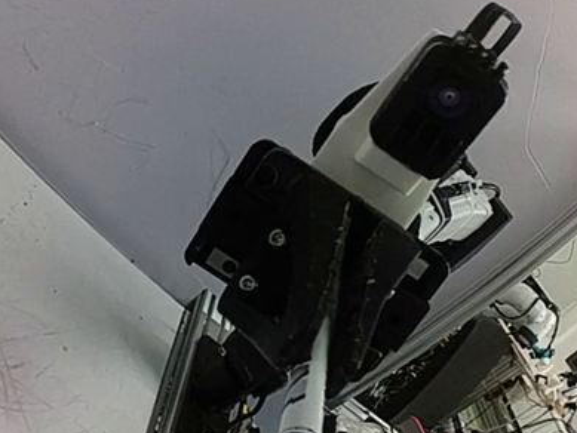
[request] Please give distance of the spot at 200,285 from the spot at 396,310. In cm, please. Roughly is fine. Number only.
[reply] 61
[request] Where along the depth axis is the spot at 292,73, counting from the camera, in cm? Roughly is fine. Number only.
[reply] 66
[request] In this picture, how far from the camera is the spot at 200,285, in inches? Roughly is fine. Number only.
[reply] 31
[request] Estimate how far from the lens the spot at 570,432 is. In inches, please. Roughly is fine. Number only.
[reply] 83
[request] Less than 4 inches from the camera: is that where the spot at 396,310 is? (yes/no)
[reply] No.
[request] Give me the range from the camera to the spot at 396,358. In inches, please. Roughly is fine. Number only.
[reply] 32
